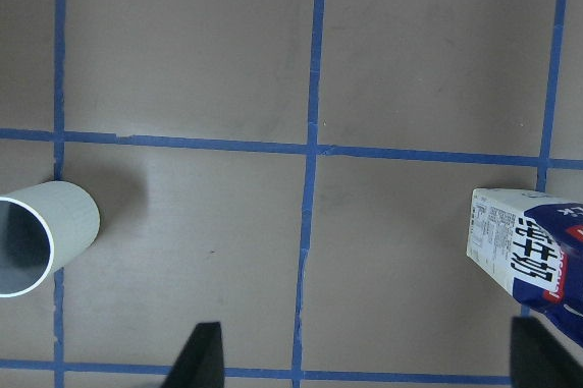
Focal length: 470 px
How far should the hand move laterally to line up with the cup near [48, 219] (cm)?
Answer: 23.8 centimeters to the left
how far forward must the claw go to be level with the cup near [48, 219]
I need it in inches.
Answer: 8.7 inches
